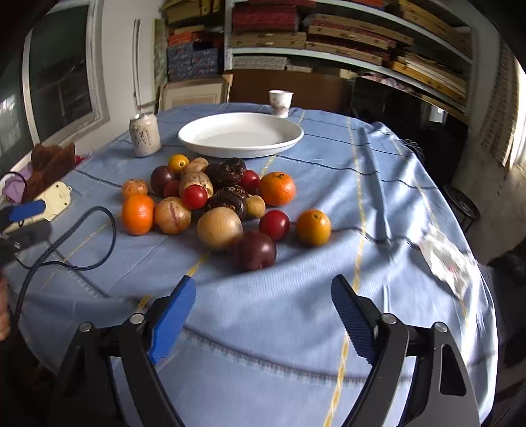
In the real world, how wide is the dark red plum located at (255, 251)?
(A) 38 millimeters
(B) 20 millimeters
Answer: (A)
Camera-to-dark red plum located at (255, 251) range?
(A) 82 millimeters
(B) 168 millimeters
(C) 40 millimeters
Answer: (B)
